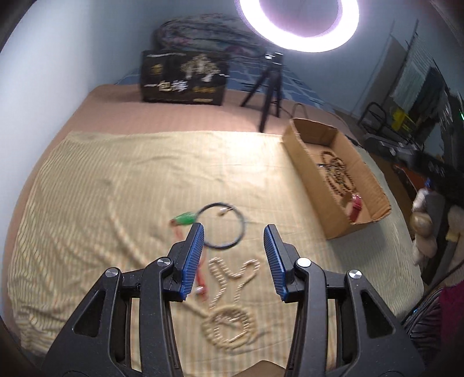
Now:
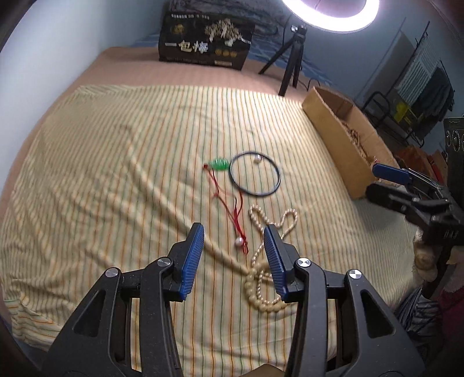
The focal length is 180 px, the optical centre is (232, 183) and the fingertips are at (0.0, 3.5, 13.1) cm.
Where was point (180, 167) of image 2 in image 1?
[151, 223]
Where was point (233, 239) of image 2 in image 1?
[195, 287]
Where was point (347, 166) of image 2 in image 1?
[322, 206]
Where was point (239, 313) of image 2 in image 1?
[199, 346]
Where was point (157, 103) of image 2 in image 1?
[135, 154]
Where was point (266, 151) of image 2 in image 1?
[232, 200]
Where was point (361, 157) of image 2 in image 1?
[335, 196]
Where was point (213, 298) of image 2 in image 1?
[177, 333]
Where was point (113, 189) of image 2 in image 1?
[98, 241]
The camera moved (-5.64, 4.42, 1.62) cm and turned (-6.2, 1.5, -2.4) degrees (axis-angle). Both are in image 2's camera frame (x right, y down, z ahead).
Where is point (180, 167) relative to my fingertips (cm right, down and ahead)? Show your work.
In image 1: (151, 223)
Lens distortion: too large to triangulate
Estimated depth ≈ 20.9 cm
Right of the camera ≈ -6.2 cm
Down from the camera ≈ -1.9 cm
From the fingertips = (right, down, depth) − fingertips = (-6.2, -1.9, 20.9) − (0.0, 3.5, 13.1) = (-6.2, -5.4, 7.8) cm
Between the fingers? no
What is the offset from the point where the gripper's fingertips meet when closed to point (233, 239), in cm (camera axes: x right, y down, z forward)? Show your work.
In image 1: (195, 287)
Lens distortion: too large to triangulate
Estimated depth ≈ 18.2 cm
Right of the camera ≈ 0.1 cm
Down from the camera ≈ 5.9 cm
From the fingertips = (right, down, depth) − fingertips = (0.1, 5.9, 18.2) − (0.0, 3.5, 13.1) = (0.1, 2.4, 5.1) cm
Between the fingers? no
